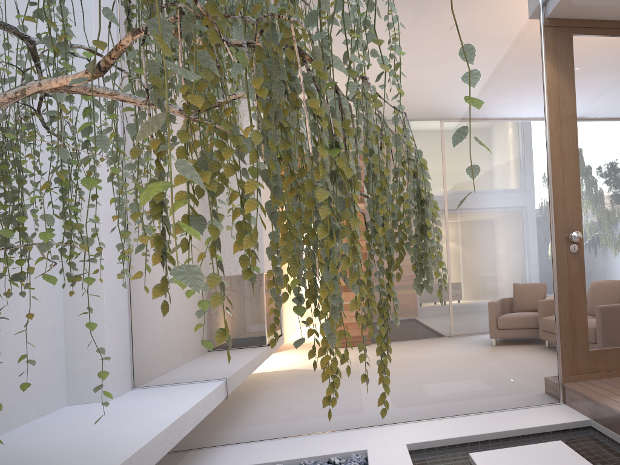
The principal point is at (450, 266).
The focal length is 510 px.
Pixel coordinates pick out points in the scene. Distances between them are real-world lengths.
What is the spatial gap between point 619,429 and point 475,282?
123cm

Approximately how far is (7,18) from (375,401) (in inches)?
103

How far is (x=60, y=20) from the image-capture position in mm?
1566

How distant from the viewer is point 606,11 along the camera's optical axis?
340cm

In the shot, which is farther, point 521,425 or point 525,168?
point 525,168

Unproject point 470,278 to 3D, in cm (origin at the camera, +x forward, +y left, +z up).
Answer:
(330, -11, -7)

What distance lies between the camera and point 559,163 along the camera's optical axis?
3429mm

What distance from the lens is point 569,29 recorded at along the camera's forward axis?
137 inches

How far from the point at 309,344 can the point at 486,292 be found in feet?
3.78

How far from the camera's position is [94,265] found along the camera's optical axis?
8.56 feet

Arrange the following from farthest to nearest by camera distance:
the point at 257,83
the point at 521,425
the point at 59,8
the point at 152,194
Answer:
the point at 521,425 > the point at 59,8 > the point at 257,83 > the point at 152,194

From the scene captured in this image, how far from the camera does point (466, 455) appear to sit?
2.71 metres

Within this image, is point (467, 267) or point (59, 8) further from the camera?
point (467, 267)

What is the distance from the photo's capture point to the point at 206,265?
2.99m

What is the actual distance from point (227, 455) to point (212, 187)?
257 centimetres

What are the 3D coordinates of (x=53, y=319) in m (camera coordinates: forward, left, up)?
(2.49, 1.95, -0.26)

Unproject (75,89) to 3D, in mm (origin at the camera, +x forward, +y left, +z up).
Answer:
(962, 721, 336)

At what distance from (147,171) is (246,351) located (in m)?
1.70

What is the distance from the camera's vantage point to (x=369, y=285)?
1.23 meters

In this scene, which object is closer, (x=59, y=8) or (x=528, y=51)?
(x=59, y=8)

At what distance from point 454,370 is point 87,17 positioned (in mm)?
2821

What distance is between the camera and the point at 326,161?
720mm

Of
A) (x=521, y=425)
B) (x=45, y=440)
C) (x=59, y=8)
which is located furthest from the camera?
(x=521, y=425)
